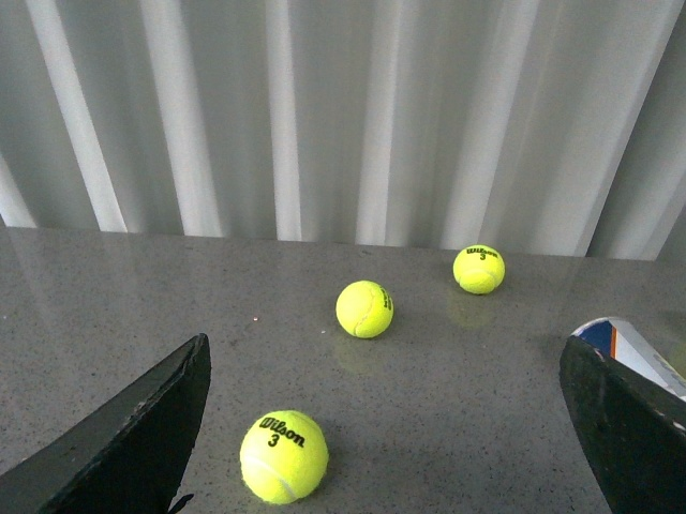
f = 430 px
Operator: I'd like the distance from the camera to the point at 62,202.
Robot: 0.718 m
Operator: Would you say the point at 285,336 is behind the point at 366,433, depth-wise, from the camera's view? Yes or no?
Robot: yes
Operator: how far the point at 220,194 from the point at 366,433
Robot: 0.443 m
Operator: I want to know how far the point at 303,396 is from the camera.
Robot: 0.432 m
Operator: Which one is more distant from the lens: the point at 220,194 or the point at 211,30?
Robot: the point at 220,194
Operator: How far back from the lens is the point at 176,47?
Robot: 0.546 m
